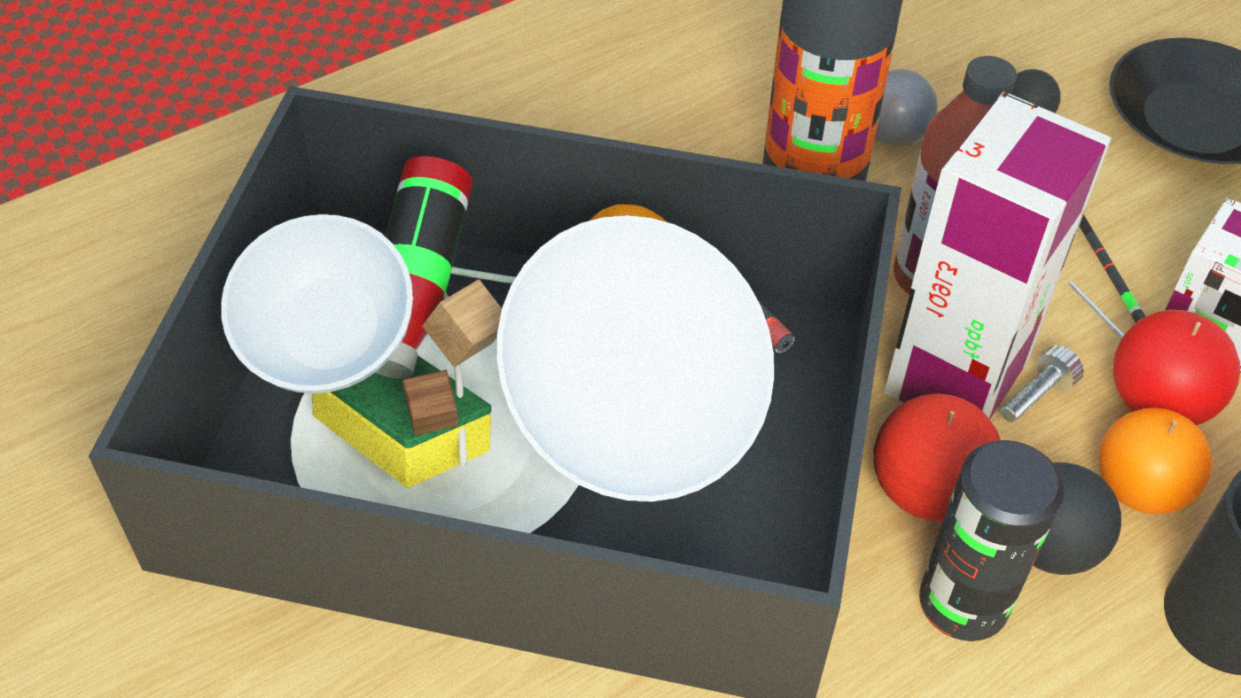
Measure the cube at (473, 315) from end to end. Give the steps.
Physical size: about 4.3 cm
Edges: (437, 344), (495, 300)
Size in pixels = sqrt((495 - 437)^2 + (344 - 300)^2) = 73 px
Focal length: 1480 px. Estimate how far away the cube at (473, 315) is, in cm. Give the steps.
Depth = focal length * physical size / size in pixels = 1480 * 4.3 / 73 = 87.2 cm
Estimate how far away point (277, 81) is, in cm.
213.9
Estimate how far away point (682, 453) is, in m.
0.866
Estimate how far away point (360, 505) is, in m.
0.764
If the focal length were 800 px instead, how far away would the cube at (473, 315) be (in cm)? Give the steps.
Depth = focal length * physical size / size in pixels = 800 * 4.3 / 73 = 47.1 cm
